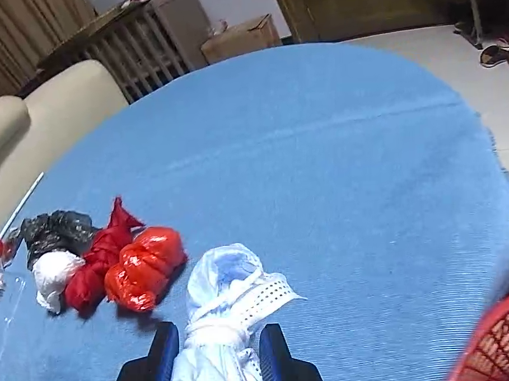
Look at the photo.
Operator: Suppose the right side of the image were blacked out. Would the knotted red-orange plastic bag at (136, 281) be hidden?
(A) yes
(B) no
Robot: B
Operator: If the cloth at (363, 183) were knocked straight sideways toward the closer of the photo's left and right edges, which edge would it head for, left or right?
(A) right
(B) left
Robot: A
